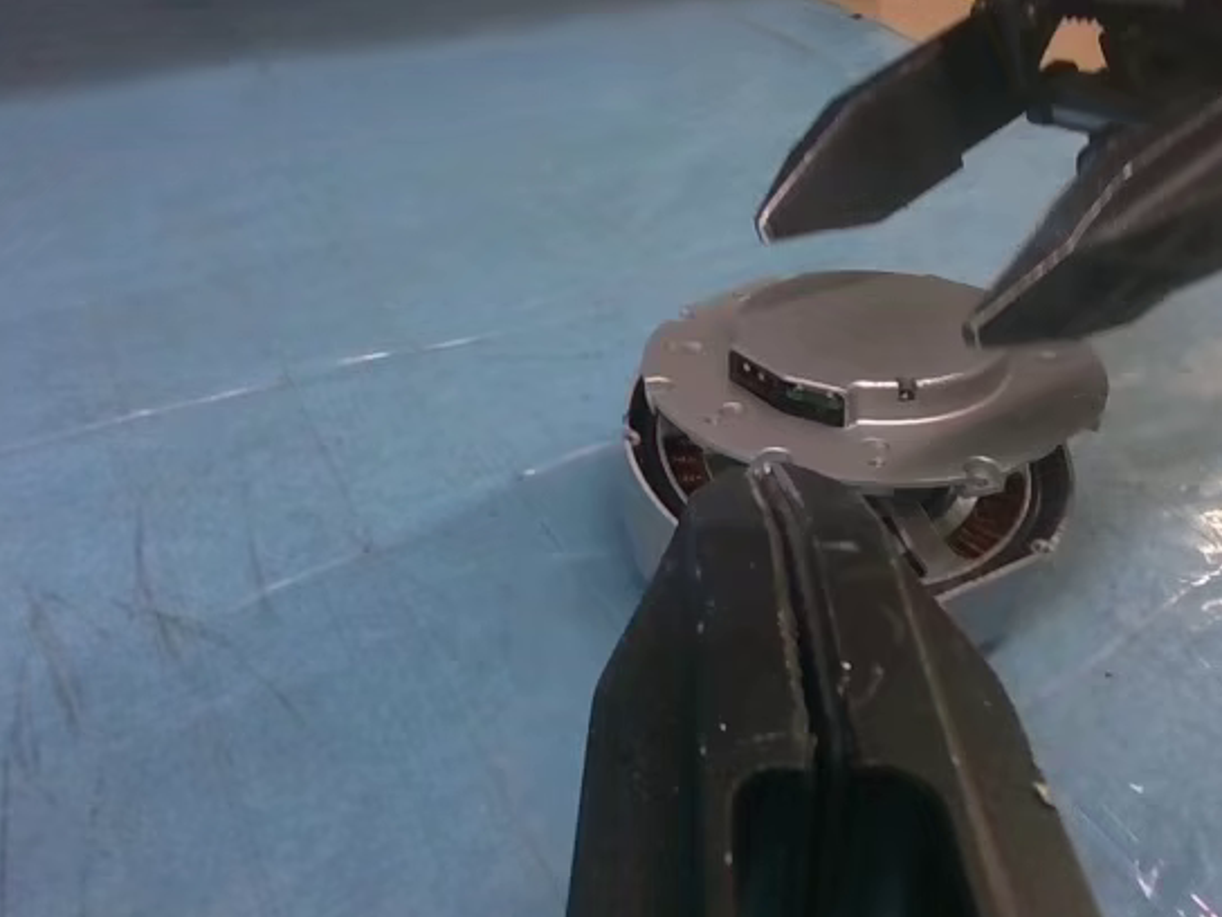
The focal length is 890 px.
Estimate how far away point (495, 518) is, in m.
0.21
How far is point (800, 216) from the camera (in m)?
0.18
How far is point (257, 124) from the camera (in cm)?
37.0
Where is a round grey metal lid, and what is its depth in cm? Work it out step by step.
Position in the image: (843, 374)
Opposite edges: (643, 370), (1105, 388)
Span in pixels = √((1105 − 643)² + (388 − 370)²) = 462 px
Actual span ≈ 9.2 cm
Depth = focal length × actual span / span in pixels = 890 × 9.2 / 462 = 17.7 cm
